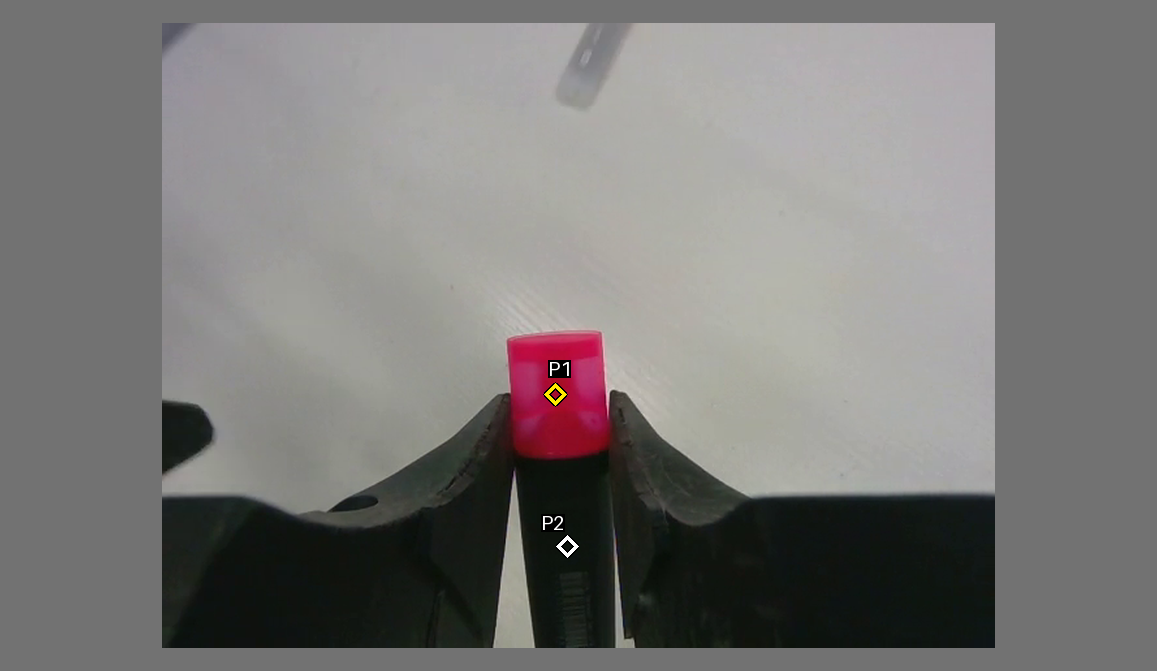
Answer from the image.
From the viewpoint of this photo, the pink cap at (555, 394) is 13.4 cm away.
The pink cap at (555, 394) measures 2.6 cm across.
